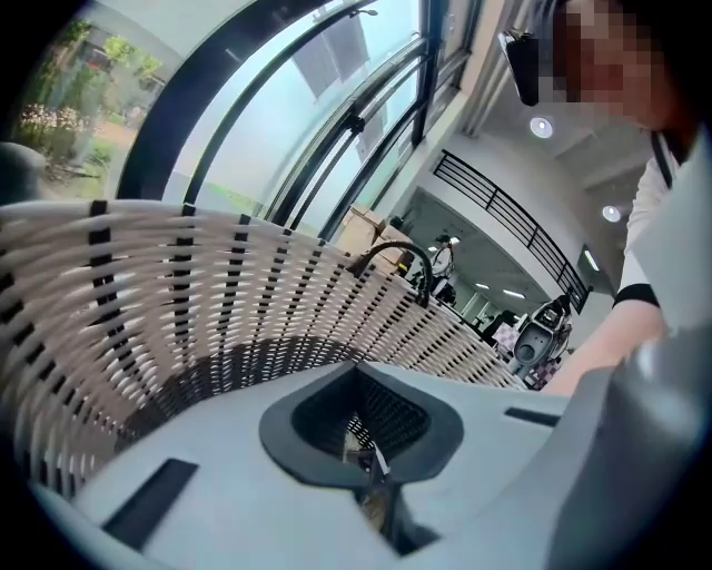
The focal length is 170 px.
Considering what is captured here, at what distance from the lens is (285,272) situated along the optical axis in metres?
0.156

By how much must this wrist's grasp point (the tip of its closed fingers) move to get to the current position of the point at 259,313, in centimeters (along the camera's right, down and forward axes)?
(-10.5, -2.0, 4.7)

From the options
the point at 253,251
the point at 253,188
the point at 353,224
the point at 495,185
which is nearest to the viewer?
the point at 253,251

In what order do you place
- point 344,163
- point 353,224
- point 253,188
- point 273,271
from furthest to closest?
point 353,224 → point 344,163 → point 253,188 → point 273,271

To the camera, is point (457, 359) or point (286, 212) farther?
point (286, 212)

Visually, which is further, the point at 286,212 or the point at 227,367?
the point at 286,212

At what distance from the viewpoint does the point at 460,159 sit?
10.668 feet

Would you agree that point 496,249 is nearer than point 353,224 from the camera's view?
No

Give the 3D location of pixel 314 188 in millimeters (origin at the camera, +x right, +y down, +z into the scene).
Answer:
(-280, -642, 1073)

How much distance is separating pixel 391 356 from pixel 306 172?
1.159 m

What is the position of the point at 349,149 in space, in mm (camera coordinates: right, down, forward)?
(-37, -1088, 1189)

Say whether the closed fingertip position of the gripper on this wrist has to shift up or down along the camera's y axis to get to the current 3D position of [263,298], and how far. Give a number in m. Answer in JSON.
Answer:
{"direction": "up", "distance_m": 0.035}

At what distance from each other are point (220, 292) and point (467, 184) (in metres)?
4.890

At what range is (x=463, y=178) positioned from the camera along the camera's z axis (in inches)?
130.27

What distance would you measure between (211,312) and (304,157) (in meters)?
1.050

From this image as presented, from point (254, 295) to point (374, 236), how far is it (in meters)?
1.656

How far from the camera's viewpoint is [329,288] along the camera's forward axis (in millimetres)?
214

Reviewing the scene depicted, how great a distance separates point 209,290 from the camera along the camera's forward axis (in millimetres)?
104

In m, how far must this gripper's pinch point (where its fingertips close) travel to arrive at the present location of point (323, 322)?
0.139

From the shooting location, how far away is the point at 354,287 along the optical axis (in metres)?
0.230

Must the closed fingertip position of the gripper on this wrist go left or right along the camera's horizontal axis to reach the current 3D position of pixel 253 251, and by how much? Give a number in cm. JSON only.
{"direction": "left", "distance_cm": 8.7}

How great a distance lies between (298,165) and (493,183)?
4.736 m

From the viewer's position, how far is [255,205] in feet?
2.756

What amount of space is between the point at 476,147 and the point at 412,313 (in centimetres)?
546.9

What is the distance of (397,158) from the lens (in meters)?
2.214

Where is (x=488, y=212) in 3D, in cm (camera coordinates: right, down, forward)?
(323.5, -164.8, 324.1)

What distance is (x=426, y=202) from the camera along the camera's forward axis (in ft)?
12.848
